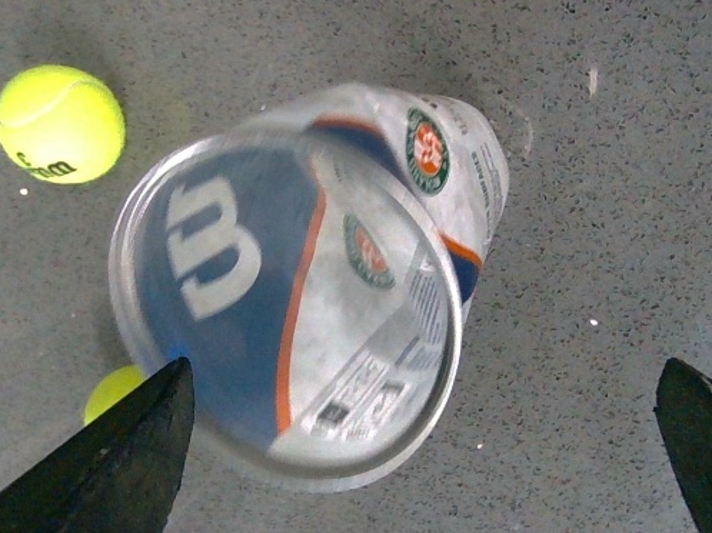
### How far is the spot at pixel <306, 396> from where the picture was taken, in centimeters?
around 13.9 cm

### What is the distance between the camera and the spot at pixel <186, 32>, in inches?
around 13.0 in

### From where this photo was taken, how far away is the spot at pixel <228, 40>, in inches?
around 12.7 in

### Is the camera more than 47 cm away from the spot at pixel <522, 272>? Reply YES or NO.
NO

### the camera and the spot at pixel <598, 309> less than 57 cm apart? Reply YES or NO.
YES

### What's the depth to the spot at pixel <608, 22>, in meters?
around 0.258 m

